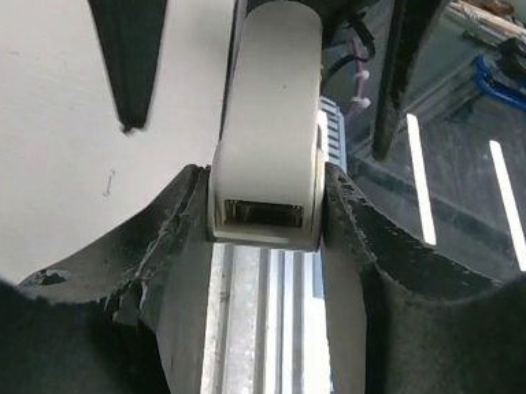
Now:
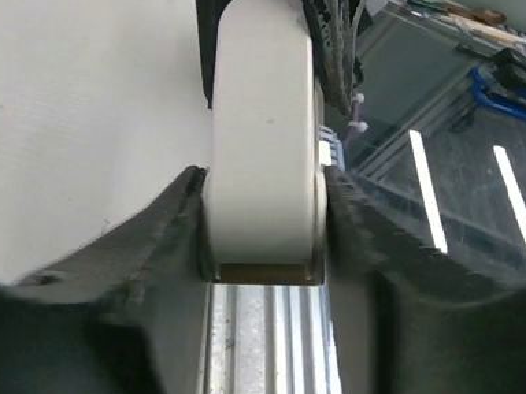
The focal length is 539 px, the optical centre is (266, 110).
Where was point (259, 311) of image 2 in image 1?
[254, 268]
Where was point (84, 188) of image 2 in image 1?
[93, 137]
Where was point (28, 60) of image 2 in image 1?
[44, 11]
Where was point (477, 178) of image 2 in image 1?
[473, 162]
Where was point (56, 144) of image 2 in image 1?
[69, 93]
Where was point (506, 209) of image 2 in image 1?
[496, 196]
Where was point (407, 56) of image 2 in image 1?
hidden
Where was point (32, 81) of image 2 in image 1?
[48, 31]
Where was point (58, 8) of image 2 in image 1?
out of view
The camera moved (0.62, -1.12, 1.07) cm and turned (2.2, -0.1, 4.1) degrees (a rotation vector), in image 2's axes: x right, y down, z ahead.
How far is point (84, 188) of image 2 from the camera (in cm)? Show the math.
In image 1: (93, 137)
Lens distortion: small
Corrected for the turn = (93, 137) rotated by (-2.2, 0.1, -4.1) degrees = (97, 170)
Parallax in y = 170 - 188 = -18 px
Pixels from centre = 170 - 110 = 60 px
Depth = (focal length · move down - pixels from centre · move ahead) / parallax = (539 · (-1.12) - 60 · 1.07) / (-18) = (-603.68 - 64.2) / (-18) = -667.88 / (-18) = 37.1 cm
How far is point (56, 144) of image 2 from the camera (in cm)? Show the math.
In image 1: (69, 93)
Lens distortion: small
Corrected for the turn = (69, 93) rotated by (-2.2, 0.1, -4.1) degrees = (70, 128)
Parallax in y = 128 - 144 = -16 px
Pixels from centre = 128 - 110 = 18 px
Depth = (focal length · move down - pixels from centre · move ahead) / parallax = (539 · (-1.12) - 18 · 1.07) / (-16) = (-603.68 - 19.26) / (-16) = -622.94 / (-16) = 38.9 cm
